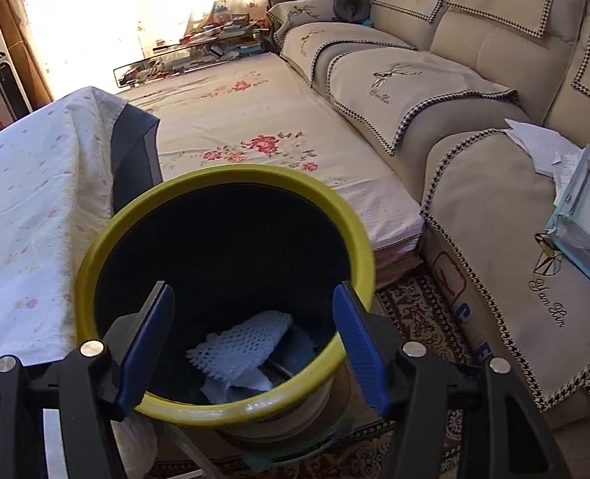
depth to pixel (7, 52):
125.0 centimeters.
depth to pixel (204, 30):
203.8 centimeters.
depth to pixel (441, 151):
69.4 centimeters.
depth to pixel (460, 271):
73.2 centimeters.
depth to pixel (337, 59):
113.4 centimeters.
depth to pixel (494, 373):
7.0 centimeters.
